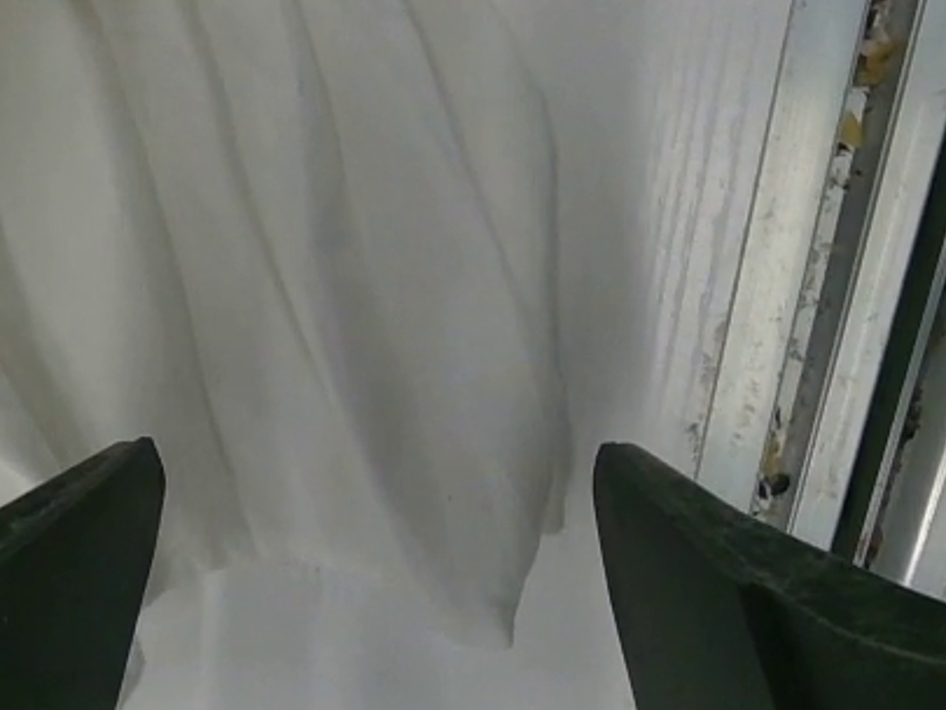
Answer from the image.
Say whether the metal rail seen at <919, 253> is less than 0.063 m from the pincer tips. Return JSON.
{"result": false}

